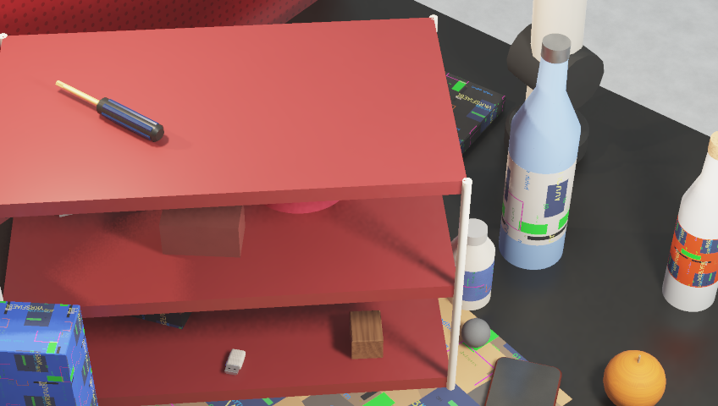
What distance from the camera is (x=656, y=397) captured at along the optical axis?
1.498 metres

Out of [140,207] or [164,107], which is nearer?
[140,207]

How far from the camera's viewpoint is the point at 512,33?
11.743 ft

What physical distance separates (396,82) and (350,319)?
0.274 metres

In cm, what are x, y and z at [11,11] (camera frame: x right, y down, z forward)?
(-39.4, -21.7, 163.6)

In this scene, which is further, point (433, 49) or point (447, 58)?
point (447, 58)

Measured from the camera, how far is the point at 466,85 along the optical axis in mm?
1893

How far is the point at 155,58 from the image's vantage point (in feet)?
4.835

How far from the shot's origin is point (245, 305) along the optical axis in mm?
1434

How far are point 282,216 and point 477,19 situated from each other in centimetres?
219.5

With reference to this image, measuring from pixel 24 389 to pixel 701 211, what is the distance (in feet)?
2.366

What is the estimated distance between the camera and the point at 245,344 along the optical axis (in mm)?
1568

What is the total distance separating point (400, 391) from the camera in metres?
1.544

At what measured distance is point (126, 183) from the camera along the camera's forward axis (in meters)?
1.337

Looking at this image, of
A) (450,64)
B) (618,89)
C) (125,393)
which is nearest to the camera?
(125,393)

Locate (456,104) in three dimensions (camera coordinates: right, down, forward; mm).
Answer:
(126, -127, 1864)

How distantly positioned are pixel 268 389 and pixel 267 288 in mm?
145
